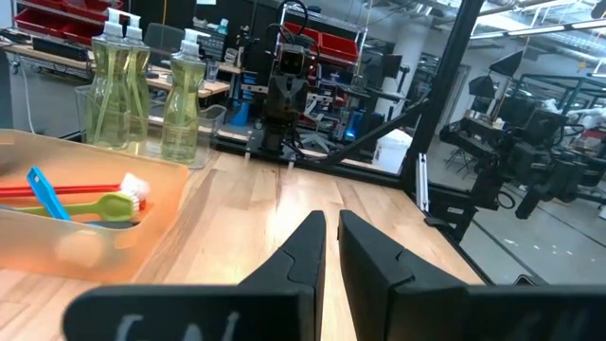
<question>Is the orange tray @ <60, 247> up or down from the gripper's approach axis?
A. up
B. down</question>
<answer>B</answer>
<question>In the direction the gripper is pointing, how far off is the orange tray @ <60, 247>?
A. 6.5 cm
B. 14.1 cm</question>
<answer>B</answer>
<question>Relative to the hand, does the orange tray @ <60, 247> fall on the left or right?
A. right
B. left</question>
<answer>B</answer>
